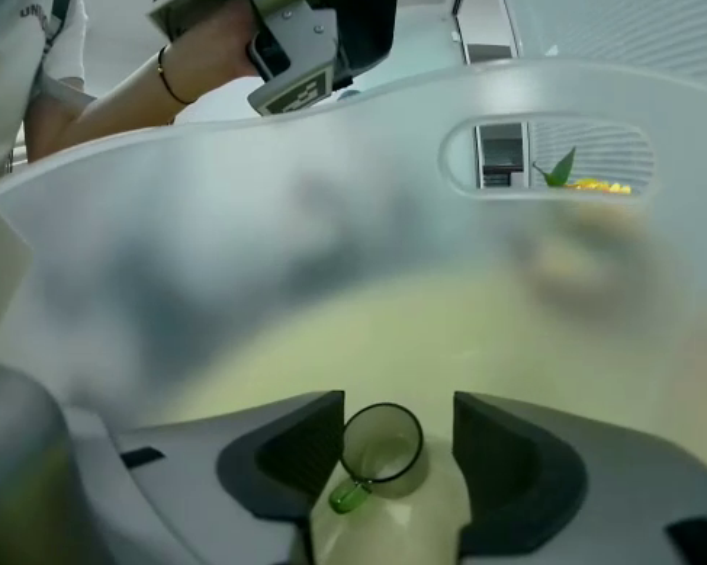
the spot at pixel (546, 170) camera depth: 566mm
the spot at pixel (562, 140) depth (from camera): 435mm
real distance the spot at pixel (192, 282) to the spot at pixel (282, 363): 294mm
the spot at pixel (192, 282) z-depth: 486mm
camera-to-spot at pixel (282, 363) distance: 441mm
the spot at pixel (279, 358) camera distance: 450mm
